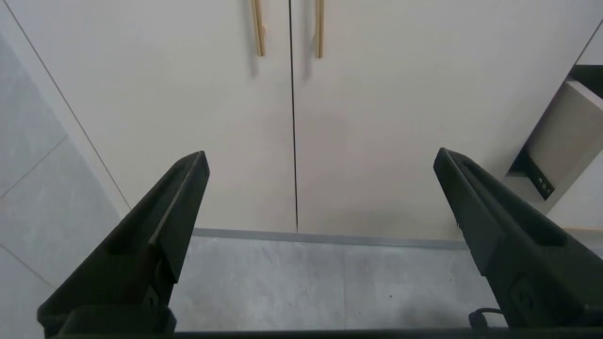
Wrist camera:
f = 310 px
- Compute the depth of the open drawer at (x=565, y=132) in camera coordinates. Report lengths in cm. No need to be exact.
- 45 cm
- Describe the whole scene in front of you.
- I'm facing a pale cabinet with two closed doors that meet in the middle, each with a tan vertical handle near the top. A grey floor runs along the bottom and left of the view, and a pale, boxy piece that looks like an open drawer sticks out on the right. My black gripper fingers are spread apart at the lower left and lower right.
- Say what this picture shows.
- It shows a pair of closed, pale cabinet doors with long vertical handles above a grey floor, with my two dark gripper fingers in the foreground.
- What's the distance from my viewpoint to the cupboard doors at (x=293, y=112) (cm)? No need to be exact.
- 51 cm
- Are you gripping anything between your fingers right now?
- No, there is nothing held between my fingers.
